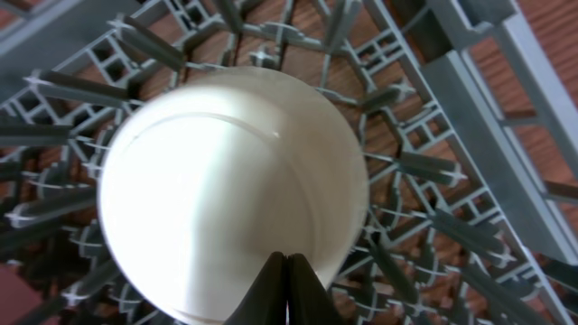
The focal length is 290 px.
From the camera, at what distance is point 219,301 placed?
4.20 inches

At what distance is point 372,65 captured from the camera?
0.217m

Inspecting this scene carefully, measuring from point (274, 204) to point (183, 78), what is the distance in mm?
172

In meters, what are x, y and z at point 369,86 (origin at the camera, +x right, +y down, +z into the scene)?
(0.062, -0.056, 0.218)

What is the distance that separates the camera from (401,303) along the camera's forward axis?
232 mm

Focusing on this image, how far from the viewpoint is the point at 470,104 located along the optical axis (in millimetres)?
185

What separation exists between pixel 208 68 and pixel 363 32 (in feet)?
0.395

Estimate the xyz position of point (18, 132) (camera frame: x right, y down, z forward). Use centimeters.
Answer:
(-18.4, -2.0, 19.9)

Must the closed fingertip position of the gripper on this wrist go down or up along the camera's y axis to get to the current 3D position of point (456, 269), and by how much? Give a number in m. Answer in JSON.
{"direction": "down", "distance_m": 0.051}

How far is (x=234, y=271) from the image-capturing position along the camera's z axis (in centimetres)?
10.4

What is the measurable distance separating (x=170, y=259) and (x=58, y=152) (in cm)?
20.3

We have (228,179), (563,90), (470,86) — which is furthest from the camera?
(470,86)

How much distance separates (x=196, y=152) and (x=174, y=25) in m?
0.173

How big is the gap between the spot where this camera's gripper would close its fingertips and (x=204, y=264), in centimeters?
3.1

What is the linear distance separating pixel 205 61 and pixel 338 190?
17.0 cm

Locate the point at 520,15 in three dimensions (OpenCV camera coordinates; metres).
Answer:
(0.107, -0.067, 0.133)

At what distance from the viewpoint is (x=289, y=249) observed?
10.4 cm

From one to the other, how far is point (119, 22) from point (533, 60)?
0.663ft

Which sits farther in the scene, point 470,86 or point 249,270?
point 470,86

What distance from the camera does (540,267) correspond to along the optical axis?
224 millimetres

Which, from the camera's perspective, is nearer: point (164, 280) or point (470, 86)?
point (164, 280)

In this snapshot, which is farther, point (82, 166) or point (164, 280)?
point (82, 166)

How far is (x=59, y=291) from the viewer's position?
0.224m

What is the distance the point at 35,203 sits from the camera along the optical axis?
0.167 meters

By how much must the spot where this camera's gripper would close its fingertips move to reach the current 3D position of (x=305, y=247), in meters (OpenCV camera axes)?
(0.007, -0.004, 0.010)

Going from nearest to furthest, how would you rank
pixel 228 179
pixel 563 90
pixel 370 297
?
1. pixel 228 179
2. pixel 563 90
3. pixel 370 297

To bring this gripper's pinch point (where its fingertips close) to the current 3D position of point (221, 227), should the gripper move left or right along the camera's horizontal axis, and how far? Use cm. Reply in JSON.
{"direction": "left", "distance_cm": 2.2}
